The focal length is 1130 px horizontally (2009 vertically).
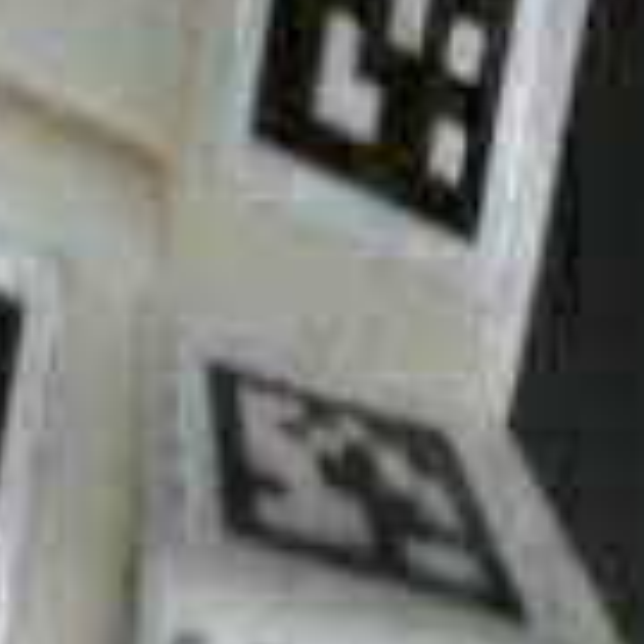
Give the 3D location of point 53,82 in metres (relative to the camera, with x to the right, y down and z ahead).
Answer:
(-0.024, -0.012, 0.100)

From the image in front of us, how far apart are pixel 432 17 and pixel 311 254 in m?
0.016

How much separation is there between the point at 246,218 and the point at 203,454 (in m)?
0.020

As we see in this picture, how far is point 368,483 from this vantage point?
0.278 feet

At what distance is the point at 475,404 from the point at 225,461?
0.031 metres

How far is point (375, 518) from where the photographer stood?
0.264 feet

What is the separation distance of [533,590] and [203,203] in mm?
33

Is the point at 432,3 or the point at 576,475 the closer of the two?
the point at 432,3

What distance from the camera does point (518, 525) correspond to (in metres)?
0.087

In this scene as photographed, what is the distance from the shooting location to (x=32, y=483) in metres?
0.097

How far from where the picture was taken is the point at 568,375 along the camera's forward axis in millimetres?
198

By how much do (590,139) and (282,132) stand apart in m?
0.108

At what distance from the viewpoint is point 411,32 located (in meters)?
0.096

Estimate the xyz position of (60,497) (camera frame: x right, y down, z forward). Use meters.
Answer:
(-0.022, 0.008, 0.098)

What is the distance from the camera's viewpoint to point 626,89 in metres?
0.192

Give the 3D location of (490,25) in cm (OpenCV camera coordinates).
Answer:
(1.5, -1.4, 9.7)

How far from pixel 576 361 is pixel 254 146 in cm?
11.5

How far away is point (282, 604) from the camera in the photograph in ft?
0.223

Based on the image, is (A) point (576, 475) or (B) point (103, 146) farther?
(A) point (576, 475)

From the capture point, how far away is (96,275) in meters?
0.095

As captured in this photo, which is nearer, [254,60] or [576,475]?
[254,60]
